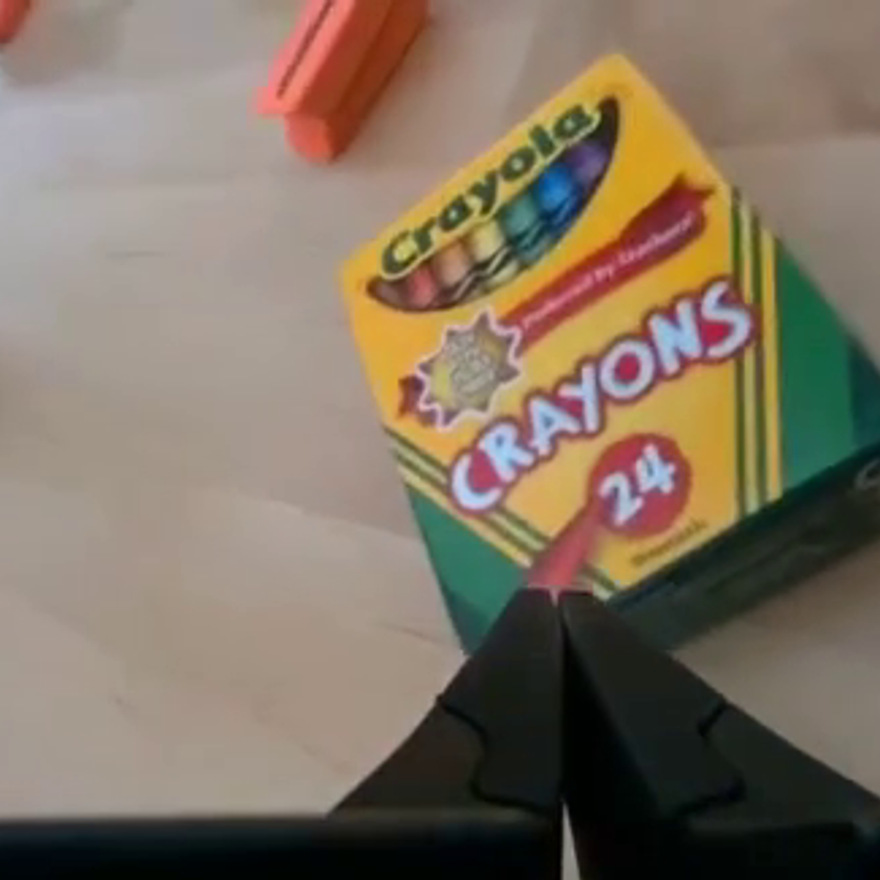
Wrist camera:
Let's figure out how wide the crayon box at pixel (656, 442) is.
~7 cm.
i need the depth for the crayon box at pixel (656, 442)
~13 cm.
